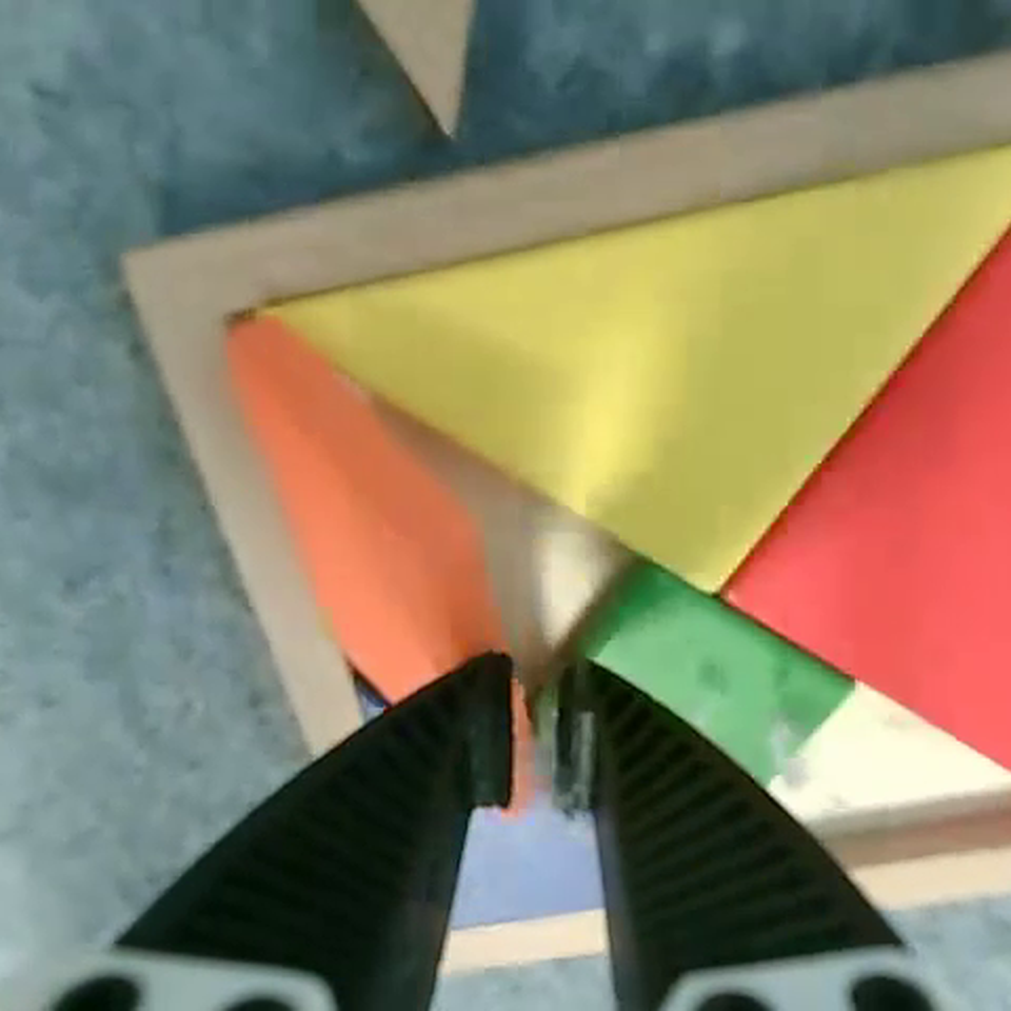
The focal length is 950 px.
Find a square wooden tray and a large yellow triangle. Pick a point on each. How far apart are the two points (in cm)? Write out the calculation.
Square wooden tray: pixel (194, 445), depth ≈ 12.3 cm
Large yellow triangle: pixel (681, 367), depth ≈ 11.7 cm
Gap in the image plane ≈ 6.3 cm
Depth gap = 12.3 − 11.7 = 0.6 cm
Distance = √(gap in the image plane² + depth gap²) = √(6.3² + 0.6²) = 6.3 cm
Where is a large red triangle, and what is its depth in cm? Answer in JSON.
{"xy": [953, 548], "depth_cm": 12.5}
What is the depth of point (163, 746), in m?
0.152
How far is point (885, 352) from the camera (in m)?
0.116
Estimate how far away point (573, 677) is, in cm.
12.3
